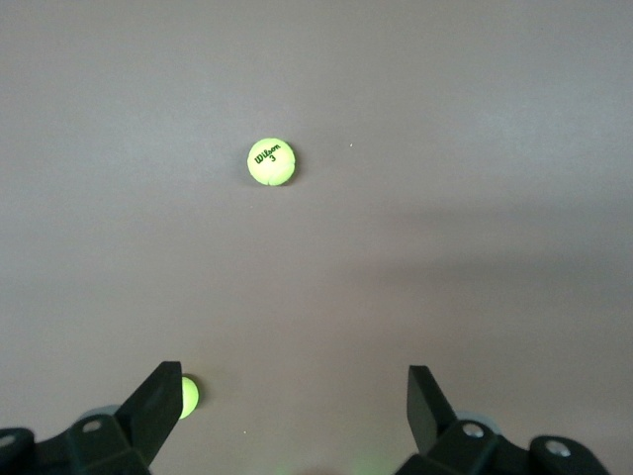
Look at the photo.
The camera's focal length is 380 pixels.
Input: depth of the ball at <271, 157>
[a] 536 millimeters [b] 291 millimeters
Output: [a] 536 millimeters
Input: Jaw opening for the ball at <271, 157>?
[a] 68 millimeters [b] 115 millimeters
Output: [a] 68 millimeters
